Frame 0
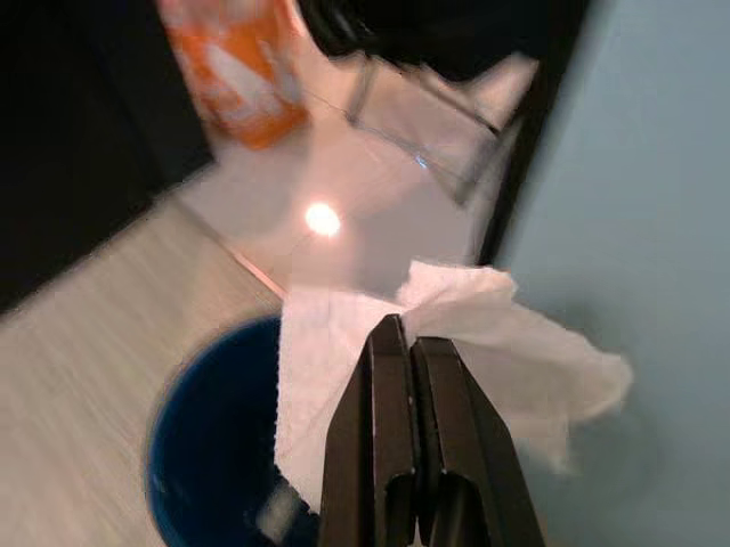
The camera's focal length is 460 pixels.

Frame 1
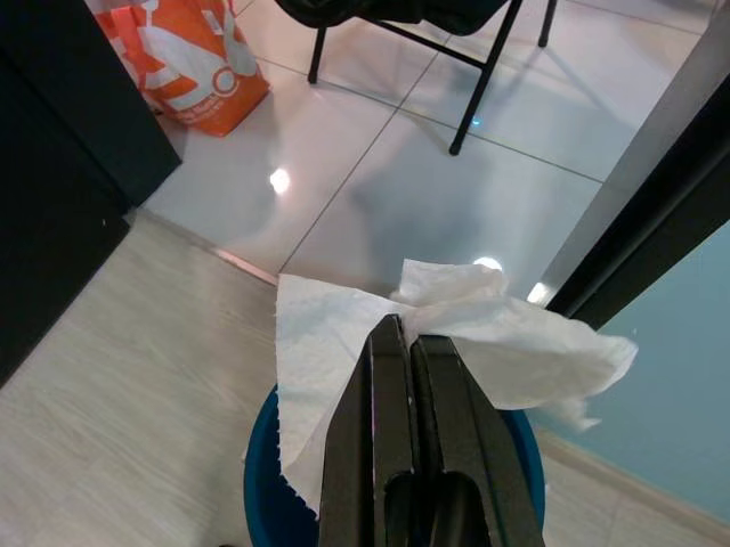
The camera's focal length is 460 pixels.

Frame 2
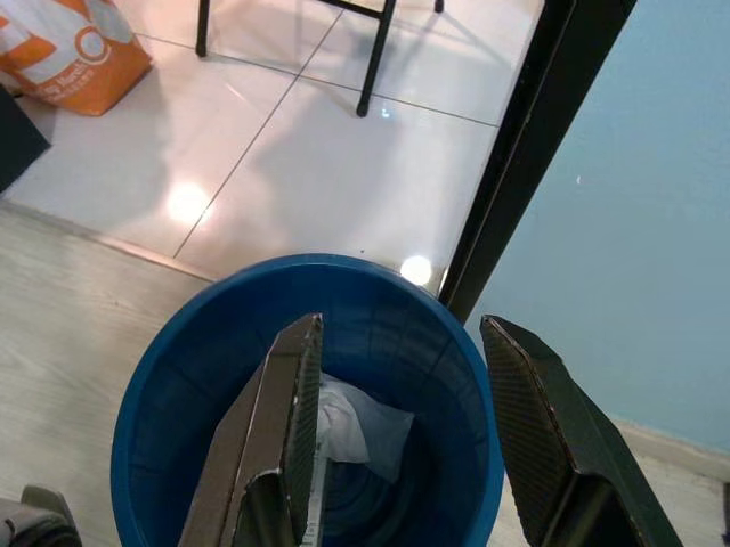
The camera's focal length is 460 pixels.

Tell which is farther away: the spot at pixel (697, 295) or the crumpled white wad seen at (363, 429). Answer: Farther: the crumpled white wad seen at (363, 429)
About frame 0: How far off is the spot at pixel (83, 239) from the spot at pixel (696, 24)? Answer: My estimate is 1030 mm.
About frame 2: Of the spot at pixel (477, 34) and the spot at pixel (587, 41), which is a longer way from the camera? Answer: The spot at pixel (477, 34) is further away.
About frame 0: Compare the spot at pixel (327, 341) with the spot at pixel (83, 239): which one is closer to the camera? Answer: The spot at pixel (327, 341) is nearer the lens.
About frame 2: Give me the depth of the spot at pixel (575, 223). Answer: The spot at pixel (575, 223) sits about 319 mm away.
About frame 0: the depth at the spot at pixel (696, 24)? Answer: 160 mm, roughly.
